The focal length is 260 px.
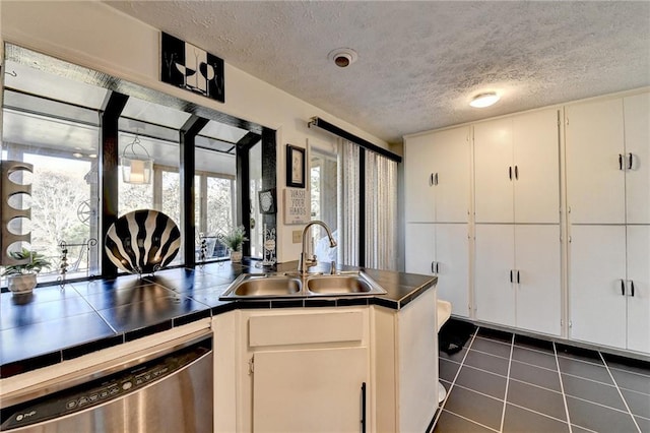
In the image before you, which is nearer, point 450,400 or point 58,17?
point 58,17

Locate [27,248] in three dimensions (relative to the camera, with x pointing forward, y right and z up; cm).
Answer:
(140, -158, -17)

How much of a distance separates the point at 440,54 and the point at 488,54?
0.30 m

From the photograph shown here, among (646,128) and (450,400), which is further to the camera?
(646,128)

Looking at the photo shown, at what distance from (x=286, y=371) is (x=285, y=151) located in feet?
5.17

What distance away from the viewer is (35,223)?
4.92 ft

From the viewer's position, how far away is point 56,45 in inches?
44.9

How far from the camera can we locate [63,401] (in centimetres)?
74

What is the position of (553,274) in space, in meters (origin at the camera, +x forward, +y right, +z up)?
(2.48, 2.15, -0.55)

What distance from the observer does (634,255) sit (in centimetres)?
217

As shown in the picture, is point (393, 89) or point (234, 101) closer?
point (234, 101)

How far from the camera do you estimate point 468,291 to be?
114 inches

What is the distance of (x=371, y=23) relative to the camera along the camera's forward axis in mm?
1393

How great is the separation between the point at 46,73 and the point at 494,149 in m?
3.53

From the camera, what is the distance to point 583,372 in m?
2.07

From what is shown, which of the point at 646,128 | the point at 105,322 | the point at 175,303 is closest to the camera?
the point at 105,322

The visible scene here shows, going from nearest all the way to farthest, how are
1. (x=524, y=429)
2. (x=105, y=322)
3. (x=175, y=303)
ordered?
(x=105, y=322) < (x=175, y=303) < (x=524, y=429)

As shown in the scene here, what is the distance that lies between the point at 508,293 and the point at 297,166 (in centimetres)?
247

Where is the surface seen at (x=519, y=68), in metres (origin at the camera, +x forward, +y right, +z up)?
(1.84, 1.37, 1.04)

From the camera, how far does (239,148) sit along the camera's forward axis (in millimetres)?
2471

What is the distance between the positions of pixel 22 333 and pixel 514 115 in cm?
367

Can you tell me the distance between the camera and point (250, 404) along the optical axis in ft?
3.93

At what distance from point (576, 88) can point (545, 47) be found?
92 centimetres
